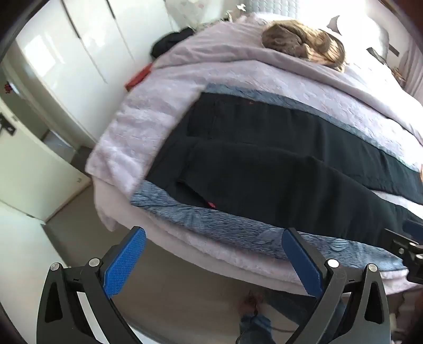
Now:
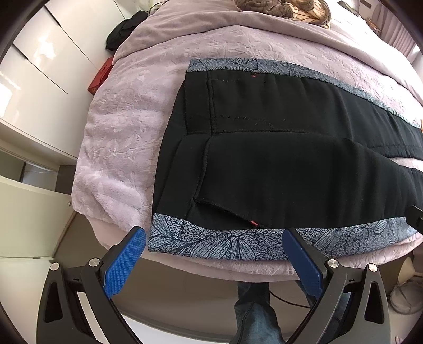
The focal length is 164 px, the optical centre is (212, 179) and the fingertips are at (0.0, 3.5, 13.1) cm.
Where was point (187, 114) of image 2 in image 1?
[191, 122]
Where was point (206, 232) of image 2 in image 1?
[174, 202]
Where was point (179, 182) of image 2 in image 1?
[168, 165]
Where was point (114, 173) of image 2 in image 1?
[127, 150]
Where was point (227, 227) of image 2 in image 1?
[191, 203]
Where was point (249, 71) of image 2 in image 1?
[248, 99]
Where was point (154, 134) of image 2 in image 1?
[164, 130]
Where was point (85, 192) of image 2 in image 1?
[100, 158]
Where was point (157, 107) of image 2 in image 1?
[173, 113]
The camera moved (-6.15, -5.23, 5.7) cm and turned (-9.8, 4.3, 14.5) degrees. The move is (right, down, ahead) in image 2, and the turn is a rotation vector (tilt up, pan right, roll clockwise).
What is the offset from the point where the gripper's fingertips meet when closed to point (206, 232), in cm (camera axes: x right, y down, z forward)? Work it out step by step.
Same point in image 1: (174, 202)
Lens distortion: small
Corrected for the turn = (174, 202) rotated by (9.8, -4.3, -14.5) degrees = (165, 185)
Shift in y = 185 - 232 = -47 px
Pixels from centre = 185 - 179 = 6 px
Depth = (focal length × move down - pixels from centre × move ahead) / shift = (164 × (-5.23) - 6 × 5.7) / (-47) = (-857.72 - 34.2) / (-47) = -891.92 / (-47) = 19.0 cm
Right of the camera ≈ -0.7 cm
Down from the camera ≈ 6.5 cm
From the fingertips = (right, down, depth) - fingertips = (-0.7, 6.5, 19.0) - (0.0, 3.5, 13.1) = (-0.7, 3.0, 5.9) cm
If I closed now, would that point be between the fingertips? no
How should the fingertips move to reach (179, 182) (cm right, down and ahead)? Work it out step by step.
Same point in image 1: (168, 165)
Lens distortion: small
Corrected for the turn = (168, 165) rotated by (9.8, -4.3, -14.5) degrees = (147, 149)
Shift in y = 149 - 182 = -33 px
Pixels from centre = 149 - 179 = -30 px
Depth = (focal length × move down - pixels from centre × move ahead) / shift = (164 × (-5.23) - (-30) × 5.7) / (-33) = (-857.72 - (-171)) / (-33) = -686.72 / (-33) = 20.8 cm
Right of the camera ≈ -4.3 cm
Down from the camera ≈ 0.5 cm
From the fingertips = (right, down, depth) - fingertips = (-4.3, 0.5, 20.8) - (0.0, 3.5, 13.1) = (-4.3, -3.0, 7.7) cm
If I closed now, would that point be between the fingertips? no
